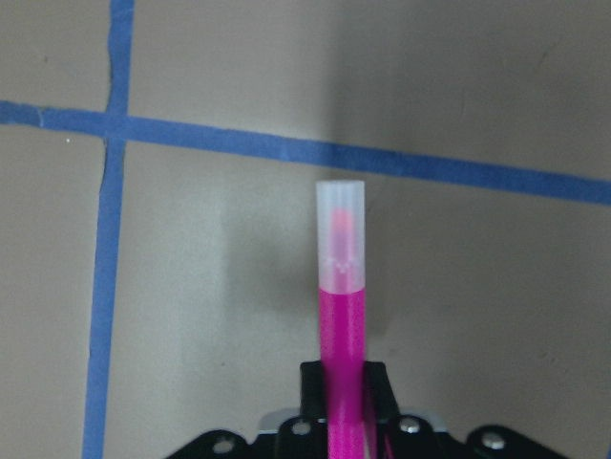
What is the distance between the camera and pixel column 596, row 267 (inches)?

7.6 in

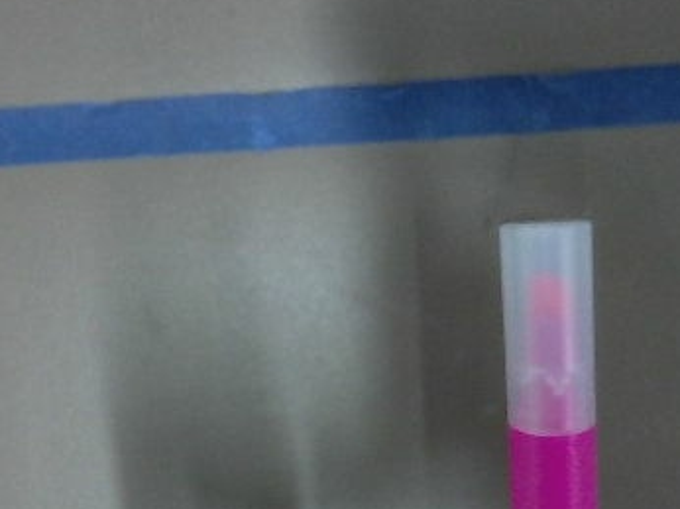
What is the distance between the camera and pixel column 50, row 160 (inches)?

6.6 in

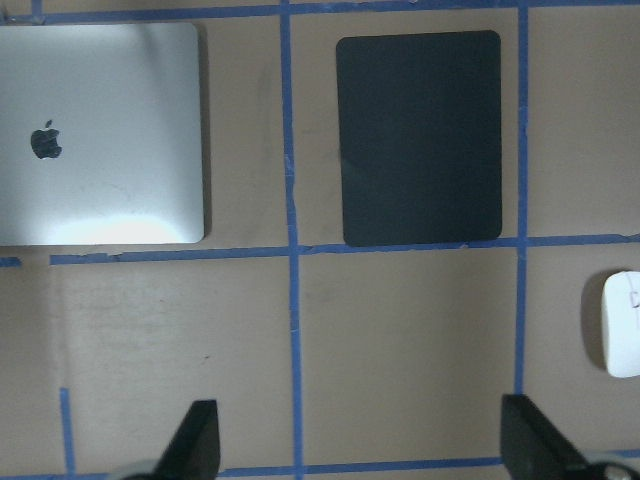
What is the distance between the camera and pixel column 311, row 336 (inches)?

19.3 in

